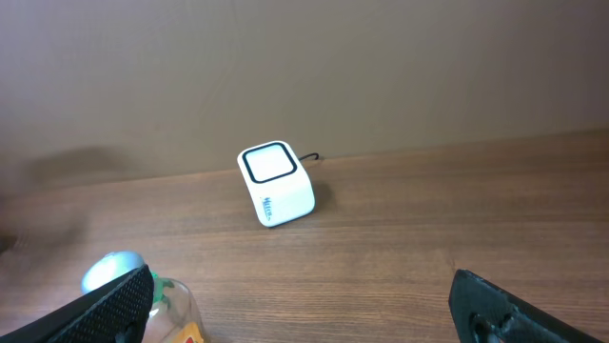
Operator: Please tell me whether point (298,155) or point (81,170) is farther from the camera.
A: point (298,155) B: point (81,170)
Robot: B
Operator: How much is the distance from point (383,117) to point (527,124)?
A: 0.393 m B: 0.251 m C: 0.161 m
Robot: B
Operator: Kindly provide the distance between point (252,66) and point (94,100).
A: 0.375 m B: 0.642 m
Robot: A
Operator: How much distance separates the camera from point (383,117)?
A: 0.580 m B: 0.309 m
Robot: A
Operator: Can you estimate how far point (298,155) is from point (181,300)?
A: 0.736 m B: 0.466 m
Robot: B
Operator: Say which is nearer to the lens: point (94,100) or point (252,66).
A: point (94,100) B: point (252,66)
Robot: B
